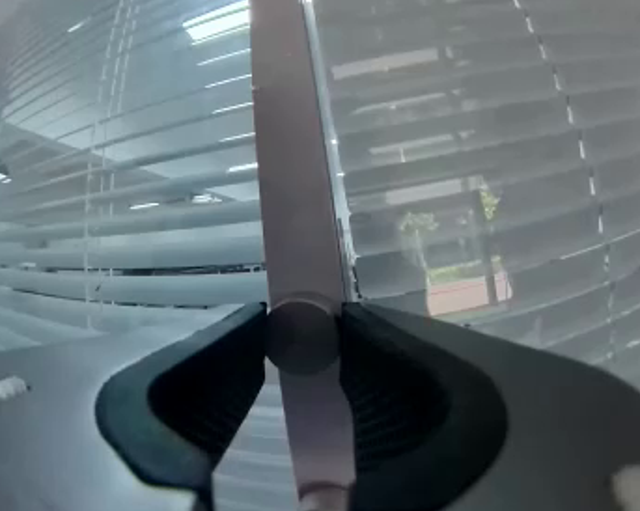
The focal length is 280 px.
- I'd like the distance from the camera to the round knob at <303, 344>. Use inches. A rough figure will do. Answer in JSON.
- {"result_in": 4}
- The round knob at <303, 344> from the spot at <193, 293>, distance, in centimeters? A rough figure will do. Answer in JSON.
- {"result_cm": 9}
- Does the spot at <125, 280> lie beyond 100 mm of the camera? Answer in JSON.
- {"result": true}
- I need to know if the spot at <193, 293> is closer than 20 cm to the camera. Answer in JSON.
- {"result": true}
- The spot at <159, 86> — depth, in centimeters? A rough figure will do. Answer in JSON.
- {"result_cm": 16}
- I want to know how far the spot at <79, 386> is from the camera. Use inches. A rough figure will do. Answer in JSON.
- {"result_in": 7}
